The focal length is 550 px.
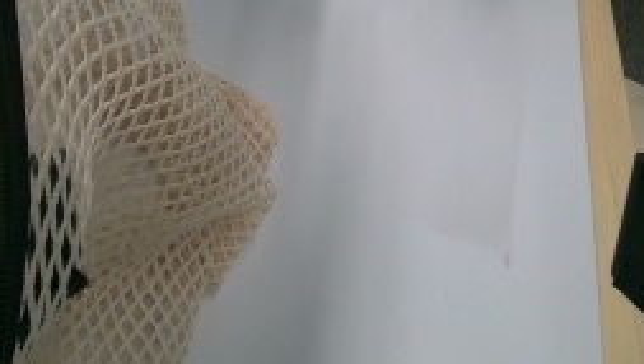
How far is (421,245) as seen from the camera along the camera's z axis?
0.769 ft

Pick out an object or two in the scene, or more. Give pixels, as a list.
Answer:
- mesh (138, 131)

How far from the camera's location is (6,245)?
6.3 cm

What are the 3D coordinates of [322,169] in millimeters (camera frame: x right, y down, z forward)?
(0, -6, 246)

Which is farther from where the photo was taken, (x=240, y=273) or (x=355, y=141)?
(x=355, y=141)

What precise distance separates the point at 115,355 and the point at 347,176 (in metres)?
0.116

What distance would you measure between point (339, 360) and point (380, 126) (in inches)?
4.16

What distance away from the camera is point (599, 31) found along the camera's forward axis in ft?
0.996

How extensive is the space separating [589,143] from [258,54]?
165 mm

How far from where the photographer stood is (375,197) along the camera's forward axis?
0.242 metres

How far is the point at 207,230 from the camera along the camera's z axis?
8.53 inches

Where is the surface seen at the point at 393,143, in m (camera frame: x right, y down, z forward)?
(0.032, -0.018, 0.255)

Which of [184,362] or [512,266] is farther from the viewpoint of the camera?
[512,266]

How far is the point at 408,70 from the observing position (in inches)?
10.80

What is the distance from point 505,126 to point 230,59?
0.136m

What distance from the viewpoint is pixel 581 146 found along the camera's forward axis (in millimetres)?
263

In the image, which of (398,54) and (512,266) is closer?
(512,266)

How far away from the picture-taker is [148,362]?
19.9 cm
